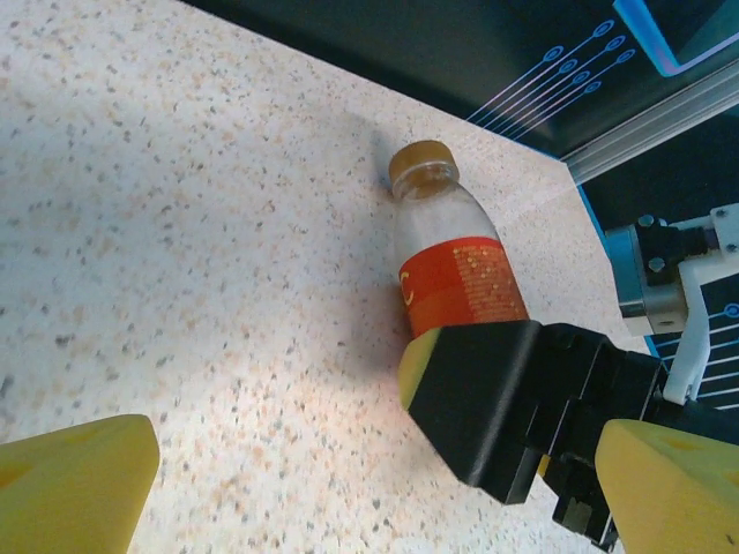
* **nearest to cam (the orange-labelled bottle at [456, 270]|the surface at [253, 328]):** surface at [253, 328]
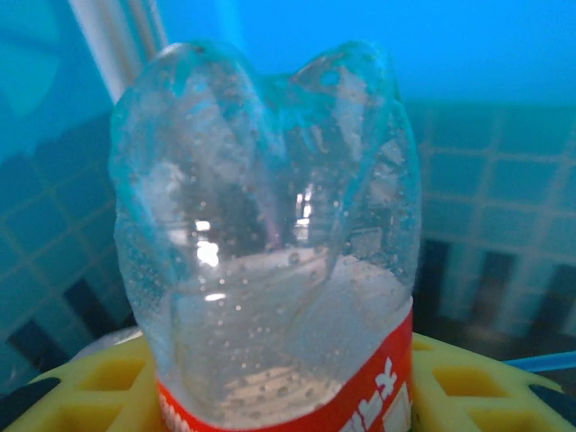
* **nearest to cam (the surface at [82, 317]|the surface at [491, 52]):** surface at [491, 52]
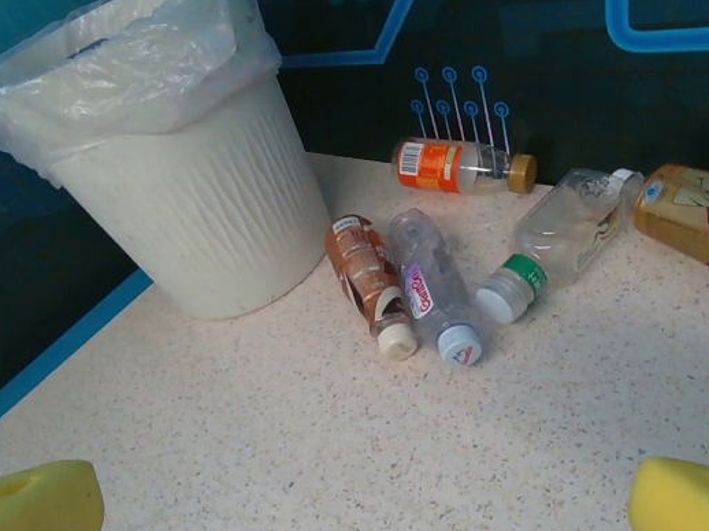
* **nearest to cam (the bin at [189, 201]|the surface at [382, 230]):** bin at [189, 201]
